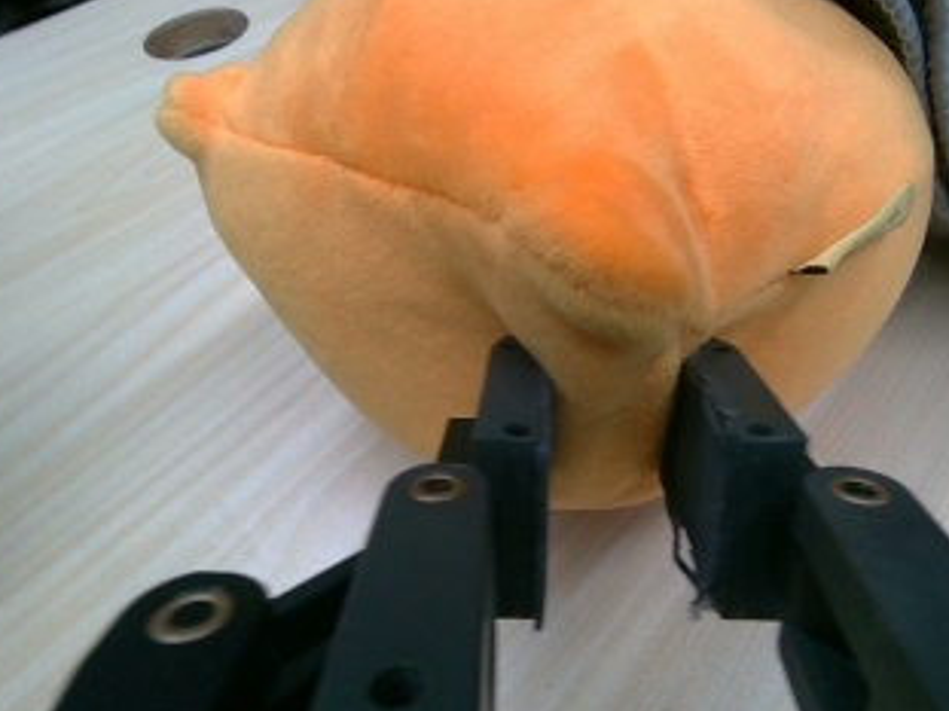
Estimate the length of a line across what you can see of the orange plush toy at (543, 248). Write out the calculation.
True span ≈ 12.1 cm
Edge pixels: (230, 248), (916, 248)
Span in pixels = 916 - 230 = 686 px
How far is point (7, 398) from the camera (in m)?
0.19
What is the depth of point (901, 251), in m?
0.12
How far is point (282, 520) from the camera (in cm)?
16.0
